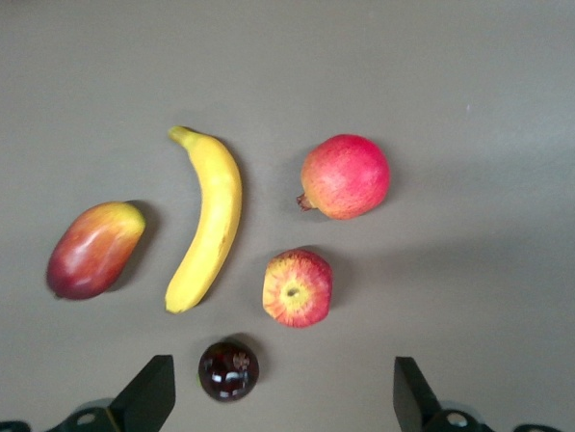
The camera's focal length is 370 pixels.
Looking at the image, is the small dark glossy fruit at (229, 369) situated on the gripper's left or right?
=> Left.
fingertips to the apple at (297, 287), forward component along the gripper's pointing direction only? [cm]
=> 16.9 centimeters.
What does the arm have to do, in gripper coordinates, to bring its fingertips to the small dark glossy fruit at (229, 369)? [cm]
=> Left by 6.5 centimeters; down by 8.5 centimeters; forward by 19.0 centimeters.
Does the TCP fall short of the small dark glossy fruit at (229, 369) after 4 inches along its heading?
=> Yes.
